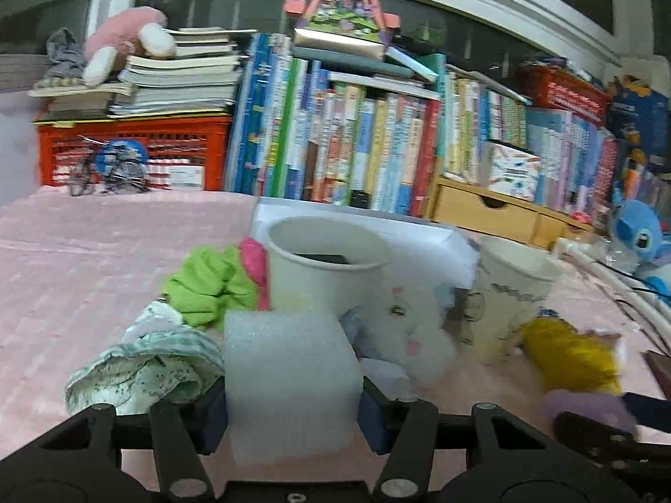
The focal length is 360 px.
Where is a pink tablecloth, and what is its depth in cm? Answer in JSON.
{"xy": [33, 282], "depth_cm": 28.0}
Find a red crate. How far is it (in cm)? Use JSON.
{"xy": [129, 153], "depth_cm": 53.1}
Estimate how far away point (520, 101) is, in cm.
56.0
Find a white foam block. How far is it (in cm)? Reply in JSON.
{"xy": [291, 384], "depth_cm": 11.9}
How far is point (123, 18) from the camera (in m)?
0.42
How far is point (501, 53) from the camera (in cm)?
68.0
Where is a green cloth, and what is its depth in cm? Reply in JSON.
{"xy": [206, 287], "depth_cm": 23.4}
